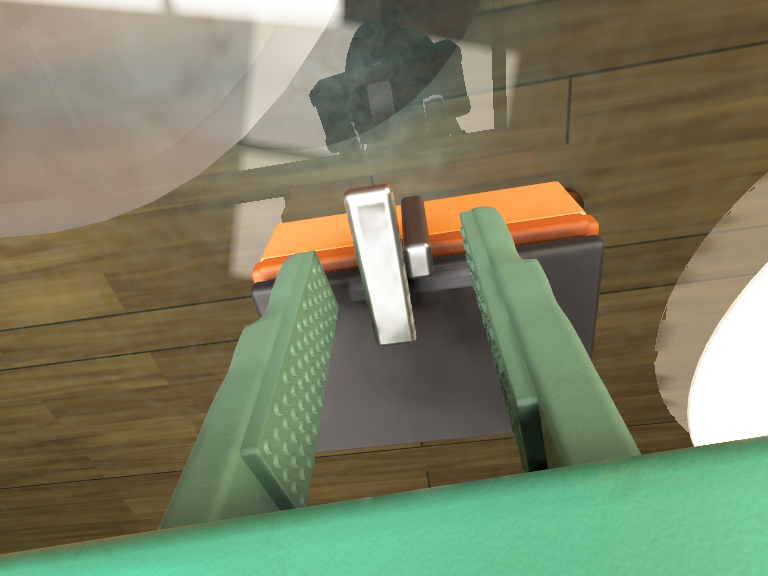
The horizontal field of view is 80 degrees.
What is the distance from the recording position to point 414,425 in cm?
19.4

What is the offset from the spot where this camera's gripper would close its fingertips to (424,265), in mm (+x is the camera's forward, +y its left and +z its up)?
(-14, -8, -7)

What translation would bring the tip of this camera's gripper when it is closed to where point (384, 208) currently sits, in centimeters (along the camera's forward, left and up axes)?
(-2.9, 0.3, 0.7)

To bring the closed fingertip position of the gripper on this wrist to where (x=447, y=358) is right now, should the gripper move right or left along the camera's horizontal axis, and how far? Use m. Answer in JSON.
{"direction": "right", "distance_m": 0.021}

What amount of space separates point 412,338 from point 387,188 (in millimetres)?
49

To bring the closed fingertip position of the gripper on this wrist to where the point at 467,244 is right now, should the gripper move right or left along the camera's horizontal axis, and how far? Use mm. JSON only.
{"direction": "right", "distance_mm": 17}

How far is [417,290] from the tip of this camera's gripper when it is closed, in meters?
0.017

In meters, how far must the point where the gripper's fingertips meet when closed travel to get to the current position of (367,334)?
0.039

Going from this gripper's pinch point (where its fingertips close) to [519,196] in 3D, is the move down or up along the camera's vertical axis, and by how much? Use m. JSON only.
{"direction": "up", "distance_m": 0.023}

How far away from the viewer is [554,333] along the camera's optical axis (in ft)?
0.254

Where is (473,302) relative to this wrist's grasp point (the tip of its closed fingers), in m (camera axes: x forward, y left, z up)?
(0.013, -0.028, -0.019)

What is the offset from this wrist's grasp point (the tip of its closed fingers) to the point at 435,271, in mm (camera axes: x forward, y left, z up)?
(2, -13, -8)

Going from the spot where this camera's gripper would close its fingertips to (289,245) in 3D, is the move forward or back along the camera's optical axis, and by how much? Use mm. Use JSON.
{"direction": "forward", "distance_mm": 36}

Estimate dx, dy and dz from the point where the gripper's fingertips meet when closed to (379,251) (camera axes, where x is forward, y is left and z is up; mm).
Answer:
(-22, 5, -4)

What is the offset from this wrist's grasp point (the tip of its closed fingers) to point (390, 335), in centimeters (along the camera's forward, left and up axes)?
(-0.6, 0.1, -2.8)

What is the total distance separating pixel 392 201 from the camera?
0.117 meters

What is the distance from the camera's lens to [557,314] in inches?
3.21

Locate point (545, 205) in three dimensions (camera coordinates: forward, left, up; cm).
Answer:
(17.3, -6.2, 3.1)

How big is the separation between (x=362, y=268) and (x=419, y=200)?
0.135 feet
